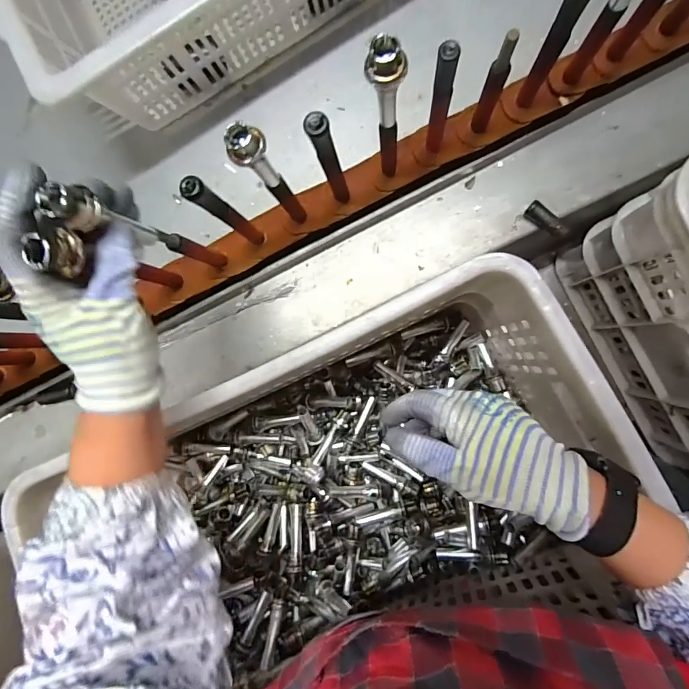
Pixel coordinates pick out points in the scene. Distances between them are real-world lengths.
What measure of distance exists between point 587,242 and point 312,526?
511 millimetres

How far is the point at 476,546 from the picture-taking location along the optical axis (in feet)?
1.63

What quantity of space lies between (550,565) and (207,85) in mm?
687

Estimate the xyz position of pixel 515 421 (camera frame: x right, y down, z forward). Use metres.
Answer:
(0.122, 0.054, 0.292)

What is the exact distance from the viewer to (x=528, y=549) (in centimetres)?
50.5

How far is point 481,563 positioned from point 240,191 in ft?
1.76

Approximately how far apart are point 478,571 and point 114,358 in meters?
0.47

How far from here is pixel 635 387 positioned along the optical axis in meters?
0.56

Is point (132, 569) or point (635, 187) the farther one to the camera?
point (635, 187)

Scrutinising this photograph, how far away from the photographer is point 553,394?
0.41 m

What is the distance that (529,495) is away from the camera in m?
0.27

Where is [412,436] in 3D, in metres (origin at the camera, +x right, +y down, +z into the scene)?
(0.050, 0.067, 0.303)

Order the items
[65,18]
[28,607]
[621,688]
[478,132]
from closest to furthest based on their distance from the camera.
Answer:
[621,688] < [28,607] < [478,132] < [65,18]

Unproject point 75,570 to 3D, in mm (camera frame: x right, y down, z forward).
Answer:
(-172, 144, 269)

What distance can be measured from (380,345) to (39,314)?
379 mm

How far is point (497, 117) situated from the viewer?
1.384 feet

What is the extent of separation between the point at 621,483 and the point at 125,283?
1.141 feet

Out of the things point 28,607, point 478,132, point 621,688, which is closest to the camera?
point 621,688

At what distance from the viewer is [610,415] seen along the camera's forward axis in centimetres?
31.5

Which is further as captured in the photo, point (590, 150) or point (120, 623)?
point (590, 150)

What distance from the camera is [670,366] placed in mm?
448

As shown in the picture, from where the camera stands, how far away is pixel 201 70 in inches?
17.75
